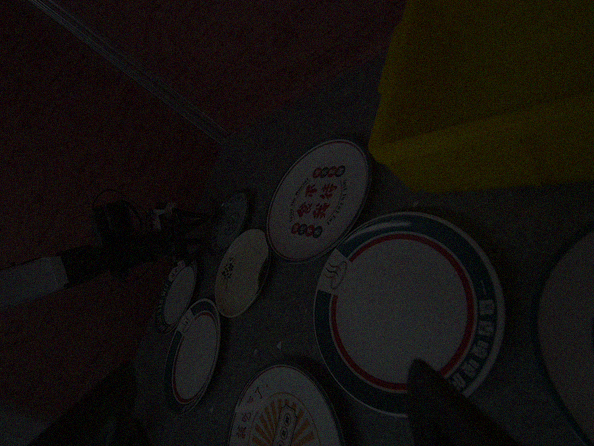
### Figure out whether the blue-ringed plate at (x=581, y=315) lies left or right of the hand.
Right.

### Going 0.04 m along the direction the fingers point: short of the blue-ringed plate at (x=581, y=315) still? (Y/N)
Y.

